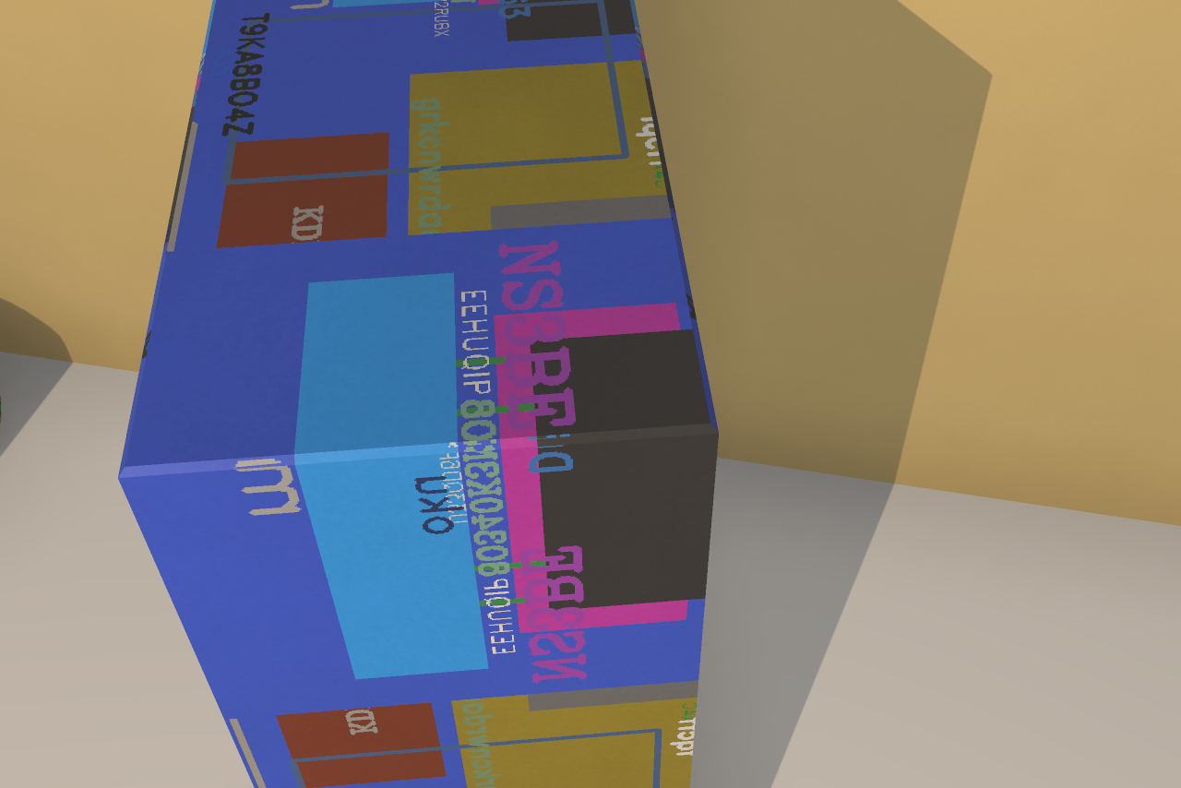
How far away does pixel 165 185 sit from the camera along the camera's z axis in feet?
1.20

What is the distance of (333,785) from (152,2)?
0.21 meters

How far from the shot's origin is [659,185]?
170mm

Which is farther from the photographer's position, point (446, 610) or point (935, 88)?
point (935, 88)

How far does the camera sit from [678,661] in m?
0.18

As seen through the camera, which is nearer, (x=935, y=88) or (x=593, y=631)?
(x=593, y=631)

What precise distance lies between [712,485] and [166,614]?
25.8cm

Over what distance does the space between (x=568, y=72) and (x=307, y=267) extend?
0.05m

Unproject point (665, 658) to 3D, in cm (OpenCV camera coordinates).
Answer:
(1.0, 3.5, 17.5)

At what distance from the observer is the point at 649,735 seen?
190 millimetres

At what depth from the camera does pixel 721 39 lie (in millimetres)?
297

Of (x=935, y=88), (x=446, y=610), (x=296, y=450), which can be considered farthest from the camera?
(x=935, y=88)

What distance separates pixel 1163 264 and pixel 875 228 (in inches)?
2.65

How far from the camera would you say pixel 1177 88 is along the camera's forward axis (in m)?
0.28

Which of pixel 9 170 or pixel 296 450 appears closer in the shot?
pixel 296 450

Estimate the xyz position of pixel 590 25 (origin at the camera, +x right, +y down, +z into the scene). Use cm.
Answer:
(0.0, -5.3, 19.5)

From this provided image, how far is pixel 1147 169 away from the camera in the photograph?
0.30 m

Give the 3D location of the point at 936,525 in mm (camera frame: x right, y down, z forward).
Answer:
(99, 38, 383)

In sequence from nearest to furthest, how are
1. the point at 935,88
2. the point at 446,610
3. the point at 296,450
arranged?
1. the point at 296,450
2. the point at 446,610
3. the point at 935,88

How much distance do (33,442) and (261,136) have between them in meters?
0.27

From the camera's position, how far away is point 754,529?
0.38 metres

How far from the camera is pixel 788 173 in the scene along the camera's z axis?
319mm

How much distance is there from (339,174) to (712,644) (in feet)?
0.71
